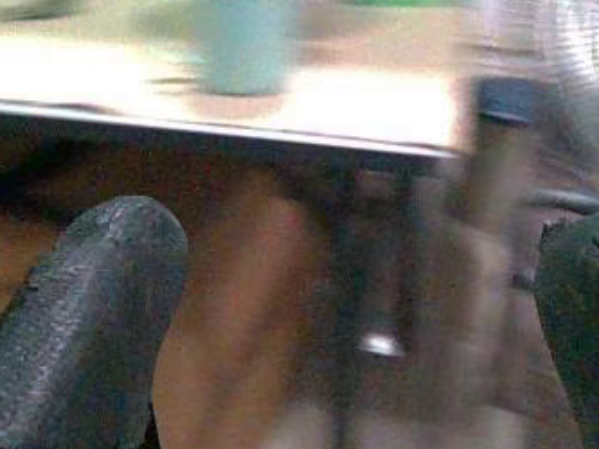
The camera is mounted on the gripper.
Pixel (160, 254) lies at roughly 4 in from the camera.
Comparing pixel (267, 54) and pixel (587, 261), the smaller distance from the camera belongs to pixel (587, 261).
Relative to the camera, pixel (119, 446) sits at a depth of 3 in.
